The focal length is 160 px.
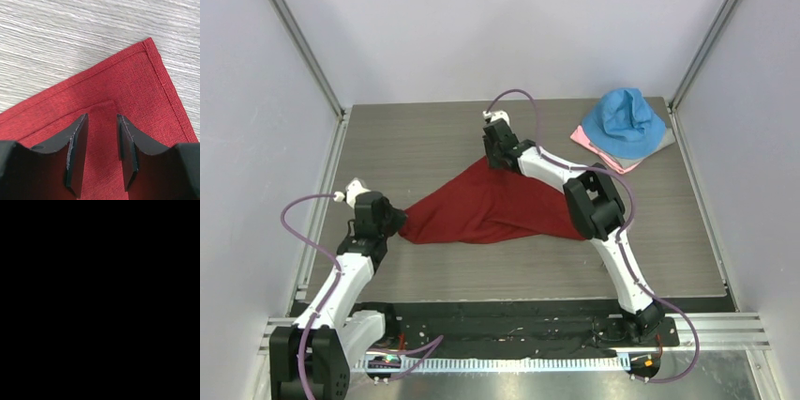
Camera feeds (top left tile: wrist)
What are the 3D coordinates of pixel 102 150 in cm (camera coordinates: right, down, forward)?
(0.3, 5.0, 16.3)

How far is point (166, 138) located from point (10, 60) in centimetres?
17.2

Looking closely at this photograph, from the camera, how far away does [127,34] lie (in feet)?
0.511

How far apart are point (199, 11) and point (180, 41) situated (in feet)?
0.109

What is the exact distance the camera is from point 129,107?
0.158 metres

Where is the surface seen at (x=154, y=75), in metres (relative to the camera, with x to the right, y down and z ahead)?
(0.052, -0.023, 0.155)

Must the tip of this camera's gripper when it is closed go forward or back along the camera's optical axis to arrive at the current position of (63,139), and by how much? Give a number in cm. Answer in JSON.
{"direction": "back", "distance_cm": 6.2}

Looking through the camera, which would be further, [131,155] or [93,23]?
[93,23]

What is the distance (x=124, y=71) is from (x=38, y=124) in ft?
0.328

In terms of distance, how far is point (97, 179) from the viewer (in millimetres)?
164

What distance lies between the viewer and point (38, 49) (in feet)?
0.531

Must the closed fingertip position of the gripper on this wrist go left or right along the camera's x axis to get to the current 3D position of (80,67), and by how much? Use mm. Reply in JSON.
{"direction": "left", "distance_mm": 21}

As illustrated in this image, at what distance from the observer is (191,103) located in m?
0.156

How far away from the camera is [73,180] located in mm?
83

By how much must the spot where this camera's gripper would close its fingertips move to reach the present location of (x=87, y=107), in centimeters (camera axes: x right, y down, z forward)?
(-1.4, -1.1, 1.2)

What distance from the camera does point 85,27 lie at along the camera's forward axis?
0.158 meters

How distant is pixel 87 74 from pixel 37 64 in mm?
51

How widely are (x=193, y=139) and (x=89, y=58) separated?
130mm

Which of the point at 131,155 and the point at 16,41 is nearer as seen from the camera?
the point at 131,155

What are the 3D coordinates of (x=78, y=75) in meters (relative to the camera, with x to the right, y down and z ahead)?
(-0.021, -0.024, 0.160)

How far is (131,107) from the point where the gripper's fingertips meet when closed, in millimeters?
31

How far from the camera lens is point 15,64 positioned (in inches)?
6.48

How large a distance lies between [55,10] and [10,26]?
4.7 centimetres

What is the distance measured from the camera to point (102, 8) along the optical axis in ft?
0.509
